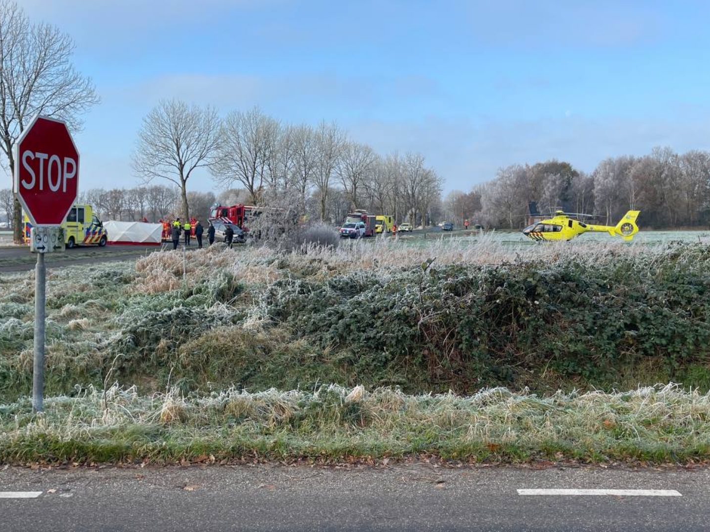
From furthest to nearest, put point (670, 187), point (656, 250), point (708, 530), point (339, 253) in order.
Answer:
point (670, 187) → point (339, 253) → point (656, 250) → point (708, 530)

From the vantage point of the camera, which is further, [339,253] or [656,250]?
[339,253]

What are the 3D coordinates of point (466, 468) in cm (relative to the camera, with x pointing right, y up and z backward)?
(80, -146, -424)

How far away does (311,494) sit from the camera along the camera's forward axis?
150 inches

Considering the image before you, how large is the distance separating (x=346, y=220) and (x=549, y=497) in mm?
51018

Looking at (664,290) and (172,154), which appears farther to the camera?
(172,154)

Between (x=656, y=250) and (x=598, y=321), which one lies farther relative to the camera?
(x=656, y=250)

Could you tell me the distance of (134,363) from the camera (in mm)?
7967

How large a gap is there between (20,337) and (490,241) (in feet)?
35.5

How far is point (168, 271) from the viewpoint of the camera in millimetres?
13560

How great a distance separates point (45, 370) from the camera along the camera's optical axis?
25.5 feet

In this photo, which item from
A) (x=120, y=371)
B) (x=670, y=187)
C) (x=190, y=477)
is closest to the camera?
(x=190, y=477)

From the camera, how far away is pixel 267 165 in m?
66.6

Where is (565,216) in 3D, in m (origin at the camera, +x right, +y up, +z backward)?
(13.74, 3.20, -38.32)

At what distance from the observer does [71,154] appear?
4840mm

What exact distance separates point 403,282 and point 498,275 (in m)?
1.65

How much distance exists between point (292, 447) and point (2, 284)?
12.3m

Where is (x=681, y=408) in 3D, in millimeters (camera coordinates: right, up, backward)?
(2888, -1257, -5191)

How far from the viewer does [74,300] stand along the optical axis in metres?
11.8

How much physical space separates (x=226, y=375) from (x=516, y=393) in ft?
12.0

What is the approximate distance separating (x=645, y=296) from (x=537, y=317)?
191 cm

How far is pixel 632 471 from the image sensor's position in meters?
4.16

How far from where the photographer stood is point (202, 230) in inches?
1370
